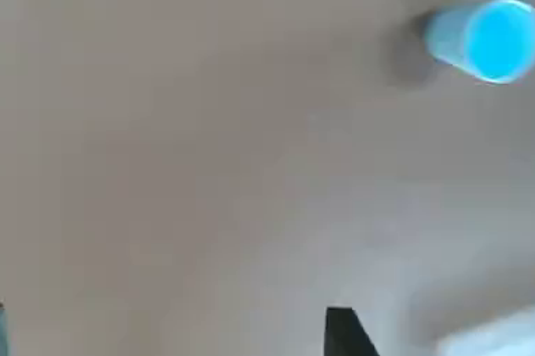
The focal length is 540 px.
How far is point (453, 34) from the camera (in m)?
0.525
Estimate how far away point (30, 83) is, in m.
0.519
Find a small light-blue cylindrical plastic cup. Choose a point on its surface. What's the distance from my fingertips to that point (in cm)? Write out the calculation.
Where the fingertips would meet: pixel (169, 314), depth ≈ 15.6 cm
Small light-blue cylindrical plastic cup: pixel (492, 39), depth ≈ 51.6 cm
Forward = object depth − fingertip depth = 51.6 − 15.6 = 36.0 cm
Right of the fingertips ≈ 29.0 cm
Down from the fingertips ≈ -14.6 cm
Total distance = √(forward² + right² + down²) = √(36.0² + 29.0² + (-14.6)²) = 48.5 cm
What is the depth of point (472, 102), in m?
0.618
